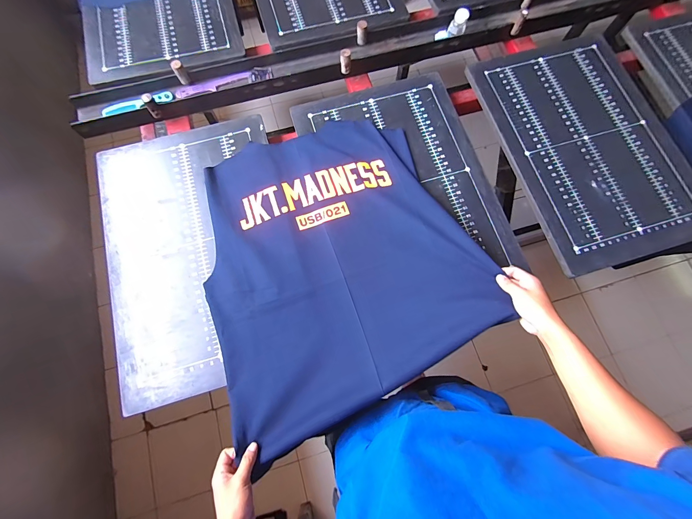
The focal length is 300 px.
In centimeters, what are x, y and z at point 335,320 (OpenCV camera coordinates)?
(-2.2, 12.7, 63.1)

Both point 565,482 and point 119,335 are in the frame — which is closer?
point 565,482

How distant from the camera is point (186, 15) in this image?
2.854 ft

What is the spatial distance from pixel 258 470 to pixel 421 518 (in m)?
0.431

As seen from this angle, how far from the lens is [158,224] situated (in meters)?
0.692

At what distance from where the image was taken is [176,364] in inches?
24.10

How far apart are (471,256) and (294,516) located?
55.99 inches

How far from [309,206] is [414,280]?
29.0cm

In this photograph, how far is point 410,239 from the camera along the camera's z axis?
0.659 meters

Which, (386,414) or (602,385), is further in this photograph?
(386,414)

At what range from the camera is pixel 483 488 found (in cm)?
29.3

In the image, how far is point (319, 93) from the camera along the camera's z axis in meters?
1.970

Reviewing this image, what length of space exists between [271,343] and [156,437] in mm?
1348

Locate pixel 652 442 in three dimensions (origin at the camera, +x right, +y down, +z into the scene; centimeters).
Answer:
(38.5, 22.9, 38.0)

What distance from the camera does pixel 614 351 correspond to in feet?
5.118

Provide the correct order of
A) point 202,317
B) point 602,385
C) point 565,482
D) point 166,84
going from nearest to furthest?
point 565,482, point 602,385, point 202,317, point 166,84

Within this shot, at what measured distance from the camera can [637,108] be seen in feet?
2.610

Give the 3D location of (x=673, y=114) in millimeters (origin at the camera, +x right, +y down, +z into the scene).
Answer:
(878, -390, 811)

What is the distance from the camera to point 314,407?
580 mm

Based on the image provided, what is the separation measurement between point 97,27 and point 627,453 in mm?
1458

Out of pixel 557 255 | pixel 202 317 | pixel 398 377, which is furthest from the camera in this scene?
pixel 557 255

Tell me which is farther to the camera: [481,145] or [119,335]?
[481,145]

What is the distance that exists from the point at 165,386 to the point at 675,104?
56.62 inches
